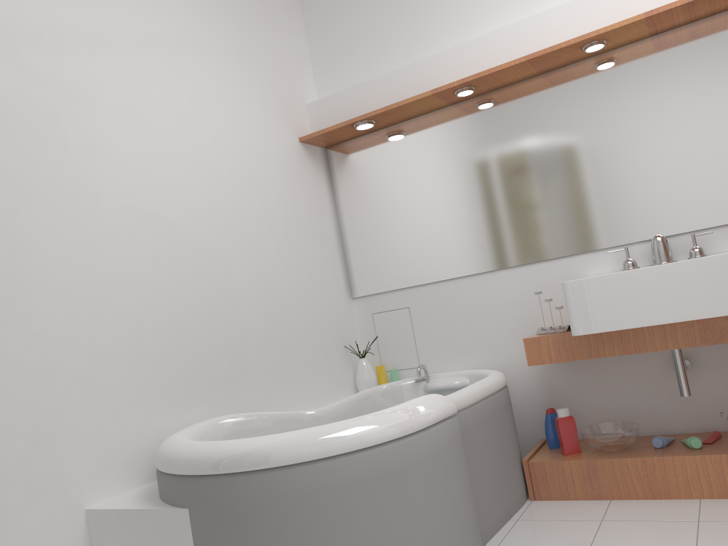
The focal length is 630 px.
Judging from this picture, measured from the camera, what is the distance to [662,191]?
2801 mm

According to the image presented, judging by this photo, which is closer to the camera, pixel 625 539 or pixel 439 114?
pixel 625 539

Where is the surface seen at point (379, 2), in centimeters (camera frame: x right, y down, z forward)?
(8, -149, 348)

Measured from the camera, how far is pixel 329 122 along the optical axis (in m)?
3.50

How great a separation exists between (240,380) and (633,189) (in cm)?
195

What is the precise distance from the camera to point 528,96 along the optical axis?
10.1 ft

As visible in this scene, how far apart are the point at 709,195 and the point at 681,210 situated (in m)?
0.12

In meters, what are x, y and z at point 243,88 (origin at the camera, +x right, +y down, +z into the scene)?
(-0.59, -0.91, 3.10)

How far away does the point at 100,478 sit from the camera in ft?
6.70

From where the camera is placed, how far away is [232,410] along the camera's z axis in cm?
262

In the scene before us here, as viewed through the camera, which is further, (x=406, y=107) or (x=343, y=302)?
(x=343, y=302)

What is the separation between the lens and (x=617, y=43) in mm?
2808

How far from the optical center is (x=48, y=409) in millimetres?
1938

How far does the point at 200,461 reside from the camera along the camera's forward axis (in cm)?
173

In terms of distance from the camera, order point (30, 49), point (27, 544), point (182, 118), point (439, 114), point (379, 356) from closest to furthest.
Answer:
1. point (27, 544)
2. point (30, 49)
3. point (182, 118)
4. point (439, 114)
5. point (379, 356)

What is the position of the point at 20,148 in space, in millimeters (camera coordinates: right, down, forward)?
(-1100, -400, 2022)

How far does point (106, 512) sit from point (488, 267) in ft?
6.74

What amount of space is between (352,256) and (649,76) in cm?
174

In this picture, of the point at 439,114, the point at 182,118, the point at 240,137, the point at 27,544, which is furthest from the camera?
the point at 439,114

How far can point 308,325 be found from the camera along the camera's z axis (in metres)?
3.20

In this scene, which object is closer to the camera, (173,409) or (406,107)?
(173,409)

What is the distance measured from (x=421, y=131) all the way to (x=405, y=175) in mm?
245

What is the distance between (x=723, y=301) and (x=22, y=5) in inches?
103
